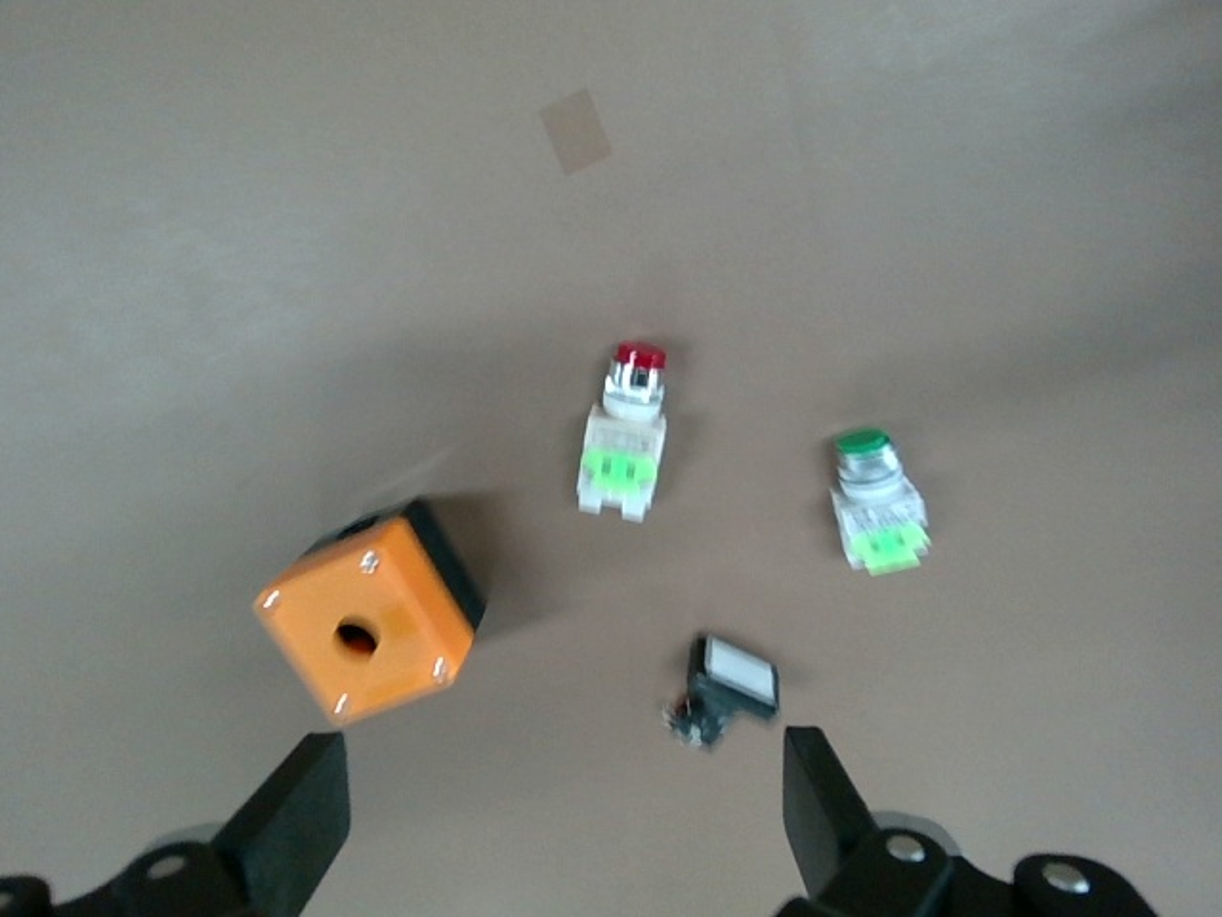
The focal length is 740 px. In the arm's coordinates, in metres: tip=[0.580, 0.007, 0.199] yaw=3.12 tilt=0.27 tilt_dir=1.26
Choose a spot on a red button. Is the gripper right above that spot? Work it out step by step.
Red button: pixel (625, 430)
Where the gripper would land: (627, 455)
Gap right in the image: about -0.001 m
Gap up in the image: about 0.012 m
Image right, in the arm's axes = (cos(yaw), sin(yaw)) = (cos(3.12), sin(3.12)) = (-1.000, 0.022)
Image up, in the arm's axes = (-sin(yaw), cos(yaw)) = (-0.022, -1.000)
Move = gap right * image right + gap up * image up = -0.001 * (-1.000, 0.022) + 0.012 * (-0.022, -1.000) = (0.001, -0.012) m
Target = tip + move = (0.580, 0.007) + (0.001, -0.012) = (0.581, -0.005) m
Length of the move = sqrt(0.001^2 + (-0.012)^2) = 0.012 m
Lined up (within 0.02 m)? 0.012 < 0.02, so yes
